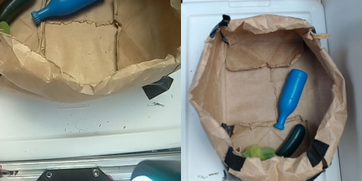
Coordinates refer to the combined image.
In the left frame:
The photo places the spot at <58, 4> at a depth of 27.6 cm.
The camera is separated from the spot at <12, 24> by 28.1 cm.
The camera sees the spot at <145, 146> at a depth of 28.4 cm.
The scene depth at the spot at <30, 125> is 26.5 cm.
